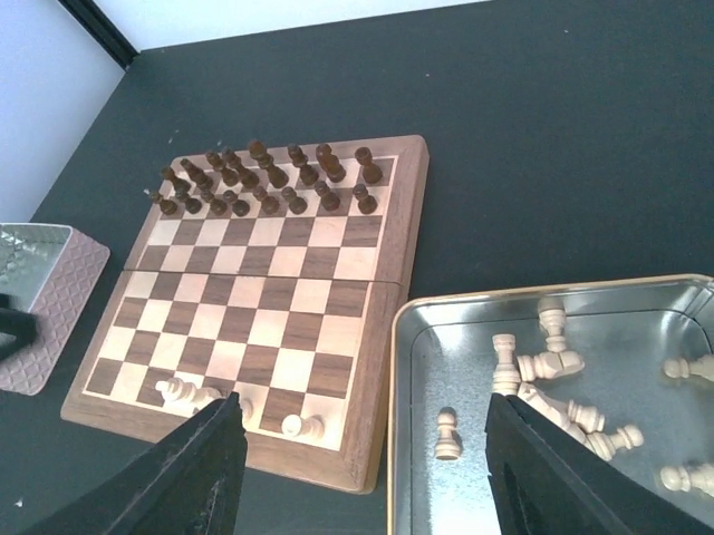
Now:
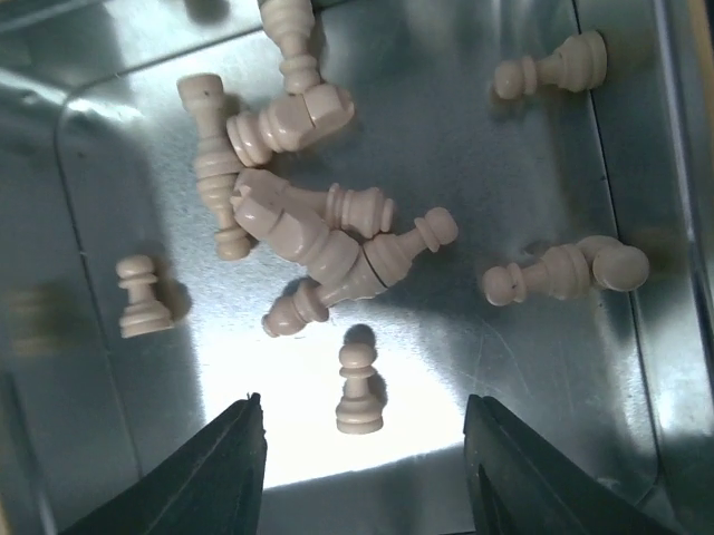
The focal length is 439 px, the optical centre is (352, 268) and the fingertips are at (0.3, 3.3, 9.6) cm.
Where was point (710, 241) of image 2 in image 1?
out of view
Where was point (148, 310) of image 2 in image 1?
[451, 443]
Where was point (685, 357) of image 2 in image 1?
out of view
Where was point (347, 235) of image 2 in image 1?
[579, 428]
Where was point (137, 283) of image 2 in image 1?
[446, 428]
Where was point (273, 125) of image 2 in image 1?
[543, 364]
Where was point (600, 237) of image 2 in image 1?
out of view
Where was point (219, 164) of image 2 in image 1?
[509, 376]
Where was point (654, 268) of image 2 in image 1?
out of view
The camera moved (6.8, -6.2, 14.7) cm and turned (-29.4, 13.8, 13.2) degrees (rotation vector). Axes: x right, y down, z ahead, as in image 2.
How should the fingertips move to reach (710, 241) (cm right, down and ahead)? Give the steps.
Match in image 1: out of view, so can't triangulate
Estimated depth ≈ 8.4 cm
Right of the camera ≈ 7.0 cm
Down from the camera ≈ -0.5 cm
Offset = (right, down, depth) − fingertips = (7.0, -0.5, 8.4) − (0.3, 3.3, 9.6) = (6.7, -3.8, -1.2) cm
Between the fingers? no
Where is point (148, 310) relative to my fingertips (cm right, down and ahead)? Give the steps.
Match in image 1: (451, 443)
Lens distortion: small
Without the rotation = (451, 443) rotated by (29.4, -13.8, -13.2) degrees = (349, 195)
Shift in x = 349 − 148 = 201 px
Pixels from centre = 349 − 352 = -3 px
Depth = (focal length × move right − pixels from centre × move ahead) ÷ shift = (439 × 6.8 − (-3) × 14.7) ÷ 201 = (2985.2 − (-44.1)) ÷ 201 = 3029.3 ÷ 201 = 15.1 cm
Right of the camera = (x − centre x) × depth ÷ focal length = (148 − 352) × 15.1 ÷ 439 = -7.0 cm
Down from the camera = (y − centre y) × depth ÷ focal length = (310 − 268) × 15.1 ÷ 439 = 1.4 cm
Offset = (right, down, depth) − fingertips = (-7.0, 1.4, 15.1) − (0.3, 3.3, 9.6) = (-7.3, -1.9, 5.5) cm
Between the fingers? no
